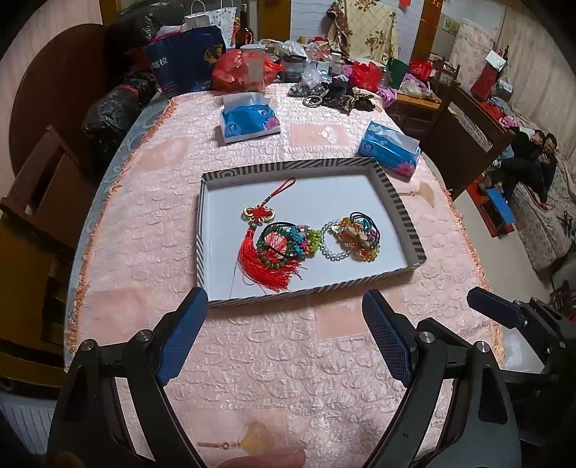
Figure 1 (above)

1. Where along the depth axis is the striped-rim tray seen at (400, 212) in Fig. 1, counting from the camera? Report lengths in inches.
13.5 inches
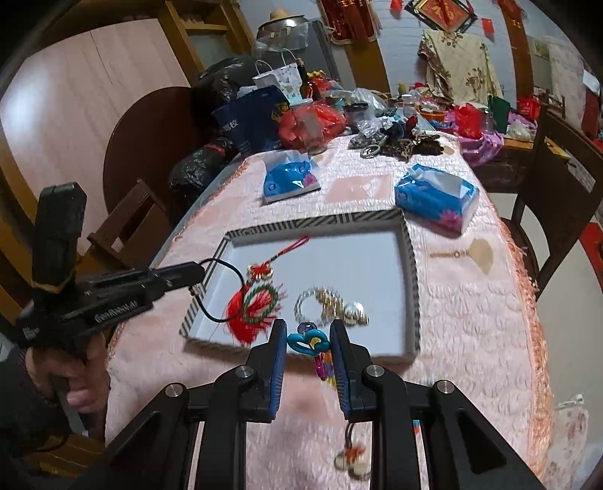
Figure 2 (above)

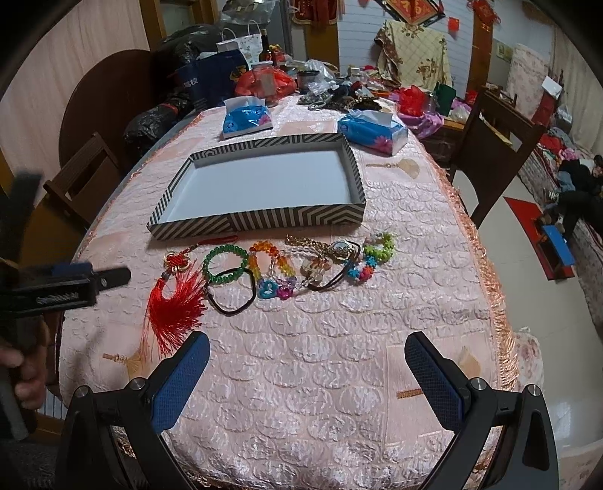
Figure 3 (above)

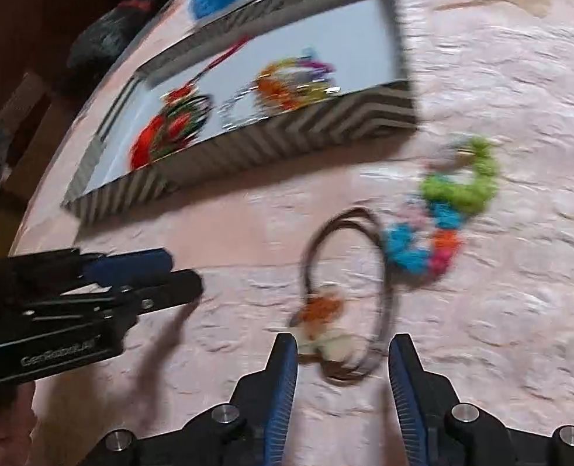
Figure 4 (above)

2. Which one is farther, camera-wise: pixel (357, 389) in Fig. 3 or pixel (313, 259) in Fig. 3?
Pixel (313, 259) in Fig. 3
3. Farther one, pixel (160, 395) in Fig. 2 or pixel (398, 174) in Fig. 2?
Pixel (398, 174) in Fig. 2
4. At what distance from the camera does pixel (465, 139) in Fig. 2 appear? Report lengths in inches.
43.8 inches
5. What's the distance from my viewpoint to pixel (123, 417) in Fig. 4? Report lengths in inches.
7.5 inches
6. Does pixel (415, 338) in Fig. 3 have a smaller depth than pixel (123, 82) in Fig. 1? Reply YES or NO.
YES
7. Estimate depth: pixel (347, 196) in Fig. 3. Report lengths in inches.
13.4 inches
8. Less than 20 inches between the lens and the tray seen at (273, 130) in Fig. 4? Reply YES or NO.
YES
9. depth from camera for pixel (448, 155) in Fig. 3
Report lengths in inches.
60.5 inches
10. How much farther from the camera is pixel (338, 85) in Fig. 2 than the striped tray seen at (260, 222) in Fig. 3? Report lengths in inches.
35.2 inches
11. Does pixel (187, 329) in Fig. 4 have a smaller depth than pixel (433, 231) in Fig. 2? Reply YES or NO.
YES
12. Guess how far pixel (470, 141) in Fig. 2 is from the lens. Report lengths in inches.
42.6 inches
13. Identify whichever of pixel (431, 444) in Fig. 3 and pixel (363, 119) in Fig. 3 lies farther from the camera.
Pixel (363, 119) in Fig. 3
